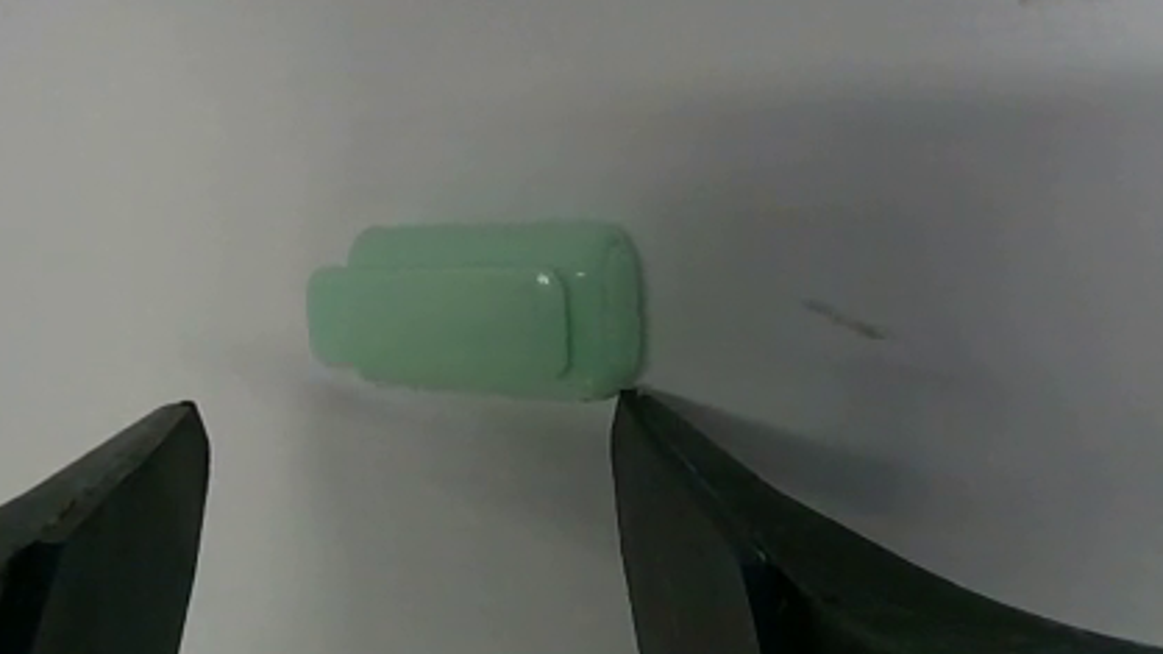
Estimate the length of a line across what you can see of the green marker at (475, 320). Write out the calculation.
True size: about 2.3 cm
Edges: (475, 226), (475, 391)
Size in pixels = 391 - 226 = 165 px
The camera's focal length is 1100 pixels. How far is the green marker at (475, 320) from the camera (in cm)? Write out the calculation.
Distance from the camera = focal length * true size / size in pixels = 1100 * 2.3 / 165 = 15.3 cm
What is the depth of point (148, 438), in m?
0.13
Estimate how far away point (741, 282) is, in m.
0.14
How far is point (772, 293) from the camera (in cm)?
13.7
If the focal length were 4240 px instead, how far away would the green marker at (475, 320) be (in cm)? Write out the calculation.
Distance from the camera = focal length * true size / size in pixels = 4240 * 2.3 / 165 = 59.1 cm
